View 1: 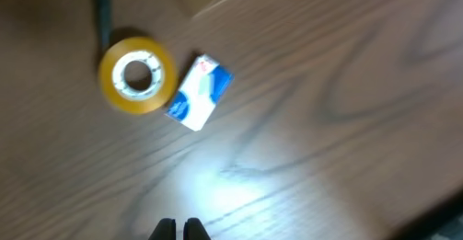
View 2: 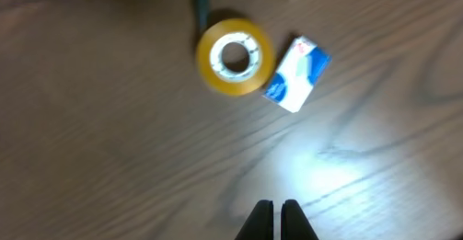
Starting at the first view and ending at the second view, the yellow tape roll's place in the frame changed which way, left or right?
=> right
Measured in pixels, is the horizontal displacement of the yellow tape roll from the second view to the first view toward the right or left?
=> left
